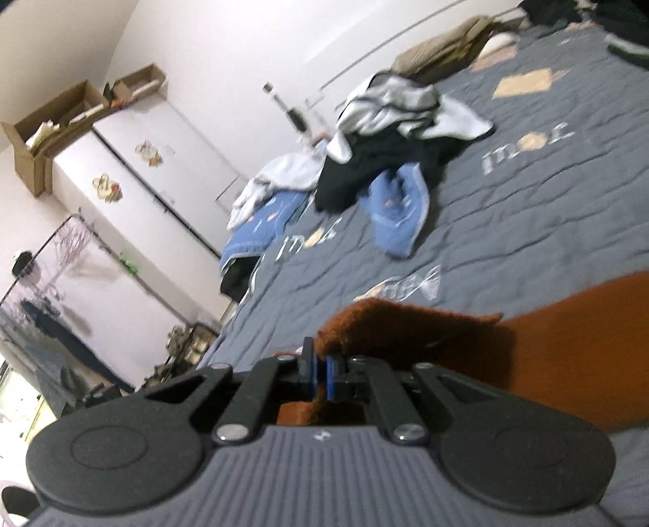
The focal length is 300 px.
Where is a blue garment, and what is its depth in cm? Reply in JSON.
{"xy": [251, 238], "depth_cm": 110.3}
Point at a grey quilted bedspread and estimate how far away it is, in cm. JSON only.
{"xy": [539, 215], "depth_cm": 31.3}
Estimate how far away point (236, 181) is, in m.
2.46
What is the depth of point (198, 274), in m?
2.02
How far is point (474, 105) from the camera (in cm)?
68.6
